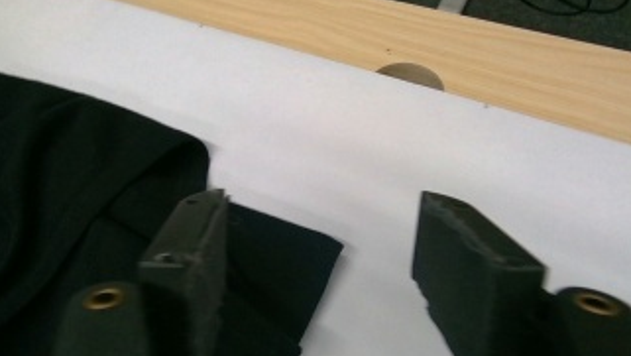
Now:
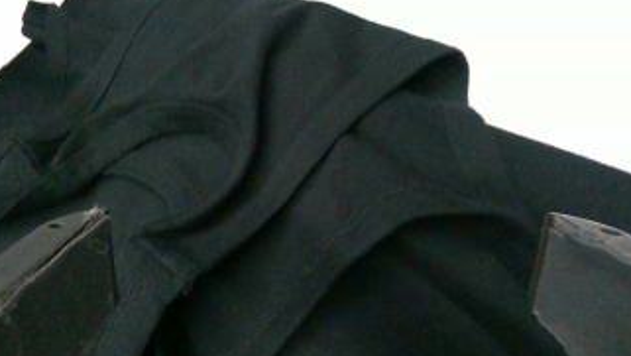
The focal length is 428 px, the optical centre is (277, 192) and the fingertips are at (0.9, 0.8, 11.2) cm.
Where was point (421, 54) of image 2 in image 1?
[163, 145]
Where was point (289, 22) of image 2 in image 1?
[58, 120]
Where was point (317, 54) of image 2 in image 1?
[79, 148]
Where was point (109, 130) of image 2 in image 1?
out of view
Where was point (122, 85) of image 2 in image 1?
out of view
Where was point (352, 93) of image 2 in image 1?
[105, 181]
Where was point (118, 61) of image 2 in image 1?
out of view
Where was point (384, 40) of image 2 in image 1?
[135, 133]
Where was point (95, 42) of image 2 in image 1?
out of view
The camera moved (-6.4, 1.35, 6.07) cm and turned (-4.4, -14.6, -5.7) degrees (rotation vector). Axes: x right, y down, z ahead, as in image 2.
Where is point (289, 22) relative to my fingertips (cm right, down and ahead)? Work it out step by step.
Match in image 1: (58, 120)
Lens distortion: small
Without the rotation = (58, 120) rotated by (4.4, 14.6, 5.7) degrees = (189, 79)
Shift in x = 189 - 289 = -100 px
Pixels from centre = 189 - 277 = -88 px
Depth = (focal length * move right - pixels from centre * move ahead) / shift = (428 * (-6.4) - (-88) * 6.07) / (-100) = (-2739.2 - (-534.16)) / (-100) = -2205.04 / (-100) = 22.1 cm
Right of the camera = (x - centre x) * depth / focal length = (289 - 277) * 22.1 / 428 = 0.6 cm
Down from the camera = (y - centre y) * depth / focal length = (22 - 192) * 22.1 / 428 = -8.8 cm
Offset = (right, down, depth) - fingertips = (0.6, -8.8, 22.1) - (0.9, 0.8, 11.2) = (-0.3, -9.6, 10.9) cm
Between the fingers? no
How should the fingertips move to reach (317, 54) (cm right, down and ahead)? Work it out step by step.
Match in image 1: (79, 148)
Lens distortion: small
Without the rotation = (79, 148) rotated by (4.4, 14.6, 5.7) degrees = (205, 106)
Shift in x = 205 - 317 = -112 px
Pixels from centre = 205 - 277 = -72 px
Depth = (focal length * move right - pixels from centre * move ahead) / shift = (428 * (-6.4) - (-72) * 6.07) / (-112) = (-2739.2 - (-437.04)) / (-112) = -2302.16 / (-112) = 20.6 cm
Right of the camera = (x - centre x) * depth / focal length = (317 - 277) * 20.6 / 428 = 1.9 cm
Down from the camera = (y - centre y) * depth / focal length = (54 - 192) * 20.6 / 428 = -6.6 cm
Offset = (right, down, depth) - fingertips = (1.9, -6.6, 20.6) - (0.9, 0.8, 11.2) = (1.0, -7.4, 9.4) cm
Between the fingers? no
